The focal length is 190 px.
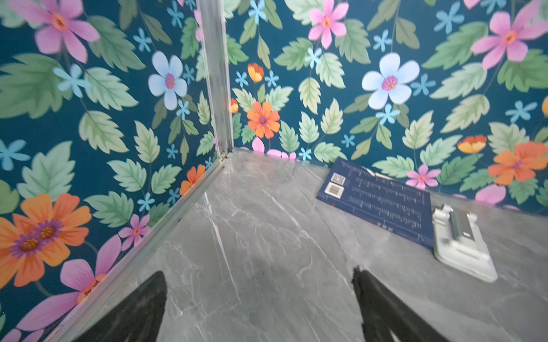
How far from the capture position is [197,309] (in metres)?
0.230

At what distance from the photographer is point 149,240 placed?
0.323m

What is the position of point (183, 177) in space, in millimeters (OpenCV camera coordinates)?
(-182, 9, 438)

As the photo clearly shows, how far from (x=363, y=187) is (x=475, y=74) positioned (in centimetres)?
23.9

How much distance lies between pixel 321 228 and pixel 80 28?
0.401 metres

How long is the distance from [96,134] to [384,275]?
43.0 centimetres

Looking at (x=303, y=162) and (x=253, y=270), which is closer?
(x=253, y=270)

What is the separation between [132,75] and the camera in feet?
0.932

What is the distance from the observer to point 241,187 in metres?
0.395

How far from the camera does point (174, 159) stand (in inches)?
15.75

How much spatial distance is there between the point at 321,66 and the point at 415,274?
361 mm

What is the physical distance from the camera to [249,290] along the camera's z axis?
0.810ft

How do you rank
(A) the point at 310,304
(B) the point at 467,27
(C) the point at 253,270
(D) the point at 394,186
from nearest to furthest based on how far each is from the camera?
(A) the point at 310,304 < (C) the point at 253,270 < (B) the point at 467,27 < (D) the point at 394,186

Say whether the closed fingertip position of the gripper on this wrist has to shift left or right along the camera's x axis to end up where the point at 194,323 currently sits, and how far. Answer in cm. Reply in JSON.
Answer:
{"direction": "left", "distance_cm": 7.7}

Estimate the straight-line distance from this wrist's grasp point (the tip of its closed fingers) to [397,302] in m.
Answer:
0.056

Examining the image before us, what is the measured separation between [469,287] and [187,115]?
1.739ft

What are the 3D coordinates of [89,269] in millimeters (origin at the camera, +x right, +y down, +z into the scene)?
(-253, 131, 279)

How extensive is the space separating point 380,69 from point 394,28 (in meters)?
0.058

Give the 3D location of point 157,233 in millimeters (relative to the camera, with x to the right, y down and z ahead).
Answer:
(-181, 96, 330)

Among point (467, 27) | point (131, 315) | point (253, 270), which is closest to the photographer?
point (131, 315)

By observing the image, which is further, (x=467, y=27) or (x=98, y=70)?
(x=467, y=27)

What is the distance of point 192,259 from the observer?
0.908ft

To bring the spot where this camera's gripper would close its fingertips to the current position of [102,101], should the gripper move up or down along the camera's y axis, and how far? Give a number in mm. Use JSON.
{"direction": "up", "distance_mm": 141}

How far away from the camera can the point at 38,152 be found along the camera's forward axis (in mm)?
206

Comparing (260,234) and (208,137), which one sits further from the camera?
(208,137)

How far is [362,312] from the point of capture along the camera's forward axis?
0.287 ft

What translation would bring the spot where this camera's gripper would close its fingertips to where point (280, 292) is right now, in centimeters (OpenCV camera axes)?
(2.3, 9.2, 15.1)
